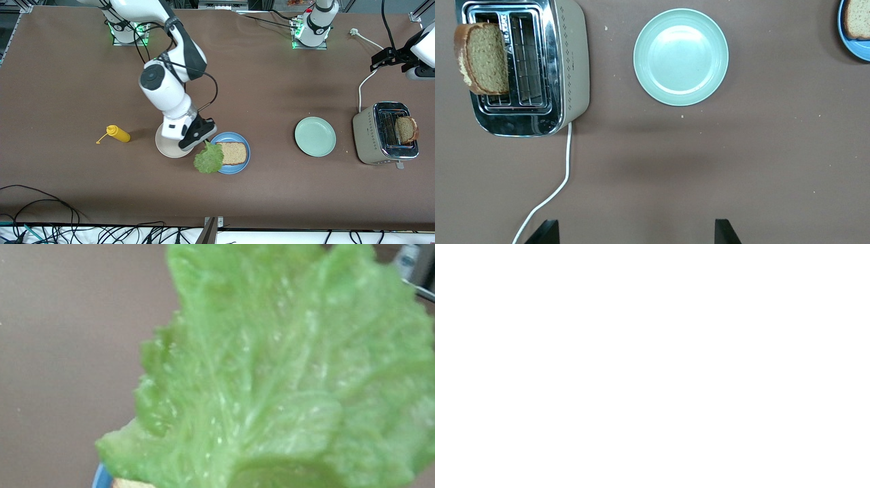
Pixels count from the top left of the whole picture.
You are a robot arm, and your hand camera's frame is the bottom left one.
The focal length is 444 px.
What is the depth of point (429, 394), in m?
0.139
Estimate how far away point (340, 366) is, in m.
0.135
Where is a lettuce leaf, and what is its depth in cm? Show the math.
Position in the image: (287, 392)
Opposite edges: (108, 468), (405, 283)
Size in pixels = sqrt((405 - 108)^2 + (468 - 283)^2) = 350 px
Actual size: about 11.5 cm
Distance = focal length * actual size / size in pixels = 444 * 11.5 / 350 = 14.6 cm
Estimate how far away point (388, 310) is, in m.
0.135
